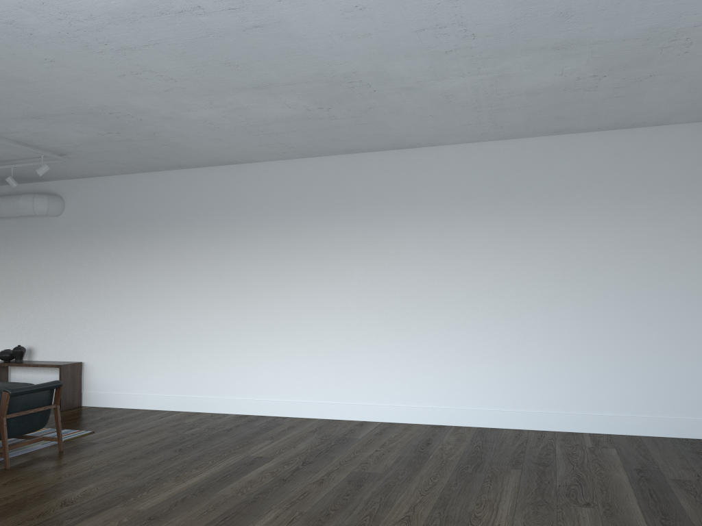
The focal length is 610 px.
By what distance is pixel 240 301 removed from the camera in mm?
7815

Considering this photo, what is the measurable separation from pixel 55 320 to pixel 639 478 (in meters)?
7.66

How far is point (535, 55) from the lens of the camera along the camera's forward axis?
444 cm

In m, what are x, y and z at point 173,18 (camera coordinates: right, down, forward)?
(-1.10, -1.52, 3.79)

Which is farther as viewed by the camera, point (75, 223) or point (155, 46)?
point (75, 223)

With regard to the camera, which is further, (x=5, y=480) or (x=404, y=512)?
(x=5, y=480)

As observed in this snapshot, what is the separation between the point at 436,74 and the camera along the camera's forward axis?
482 centimetres

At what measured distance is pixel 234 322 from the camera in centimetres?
783

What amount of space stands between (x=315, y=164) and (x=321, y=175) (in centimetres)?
16

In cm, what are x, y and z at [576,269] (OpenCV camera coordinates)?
(244, 7, 656)

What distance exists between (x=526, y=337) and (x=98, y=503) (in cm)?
450

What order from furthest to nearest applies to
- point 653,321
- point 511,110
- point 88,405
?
1. point 88,405
2. point 653,321
3. point 511,110

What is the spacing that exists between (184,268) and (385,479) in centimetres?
439

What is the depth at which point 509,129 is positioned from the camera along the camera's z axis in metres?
6.42

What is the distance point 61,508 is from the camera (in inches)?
170

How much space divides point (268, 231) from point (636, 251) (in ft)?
14.0

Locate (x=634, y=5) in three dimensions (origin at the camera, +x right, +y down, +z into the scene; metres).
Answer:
(1.72, -1.57, 3.69)

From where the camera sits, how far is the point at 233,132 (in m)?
6.41

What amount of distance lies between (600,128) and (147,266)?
5908 mm

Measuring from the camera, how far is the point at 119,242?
845cm

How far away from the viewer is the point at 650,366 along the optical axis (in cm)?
629

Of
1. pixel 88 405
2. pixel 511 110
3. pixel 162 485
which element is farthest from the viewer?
pixel 88 405
